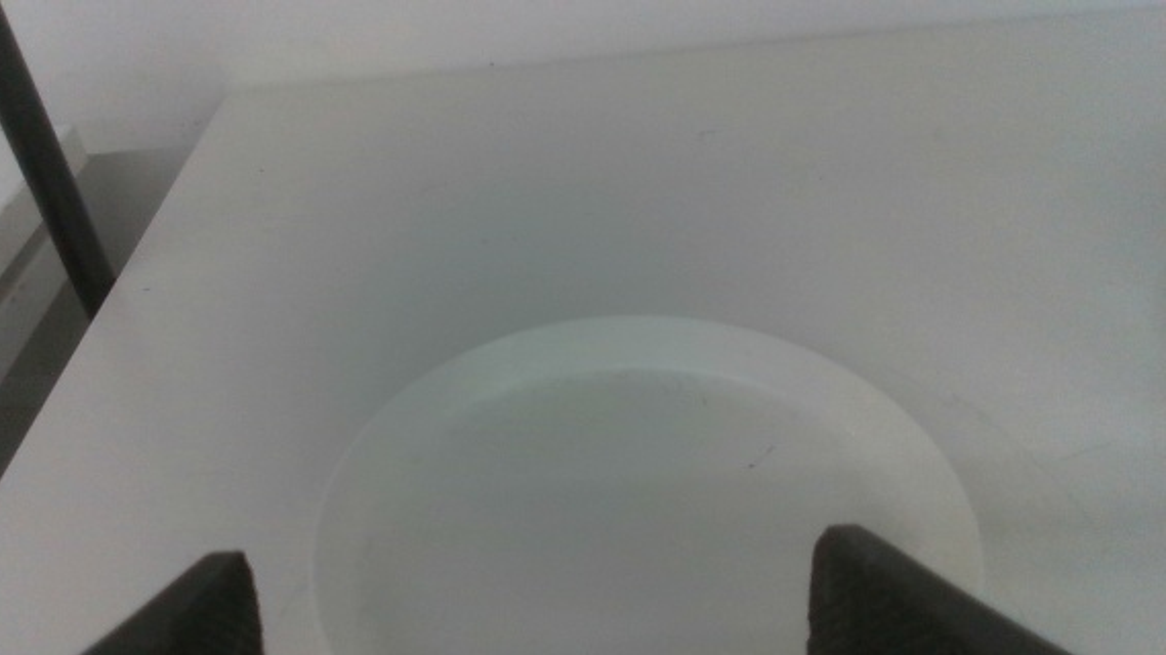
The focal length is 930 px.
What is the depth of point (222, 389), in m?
0.366
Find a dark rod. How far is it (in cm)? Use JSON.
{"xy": [31, 142], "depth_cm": 38.7}
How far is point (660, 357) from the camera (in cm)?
33.7
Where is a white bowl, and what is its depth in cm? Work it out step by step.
Position in the image: (652, 510)
Opposite edges: (320, 527), (974, 527)
Size in pixels = 974 − 320 = 654 px
Real size ≈ 18.6 cm
Distance = focal length × real size / size in pixels = 930 × 18.6 / 654 = 26.4 cm
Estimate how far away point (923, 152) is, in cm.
46.1
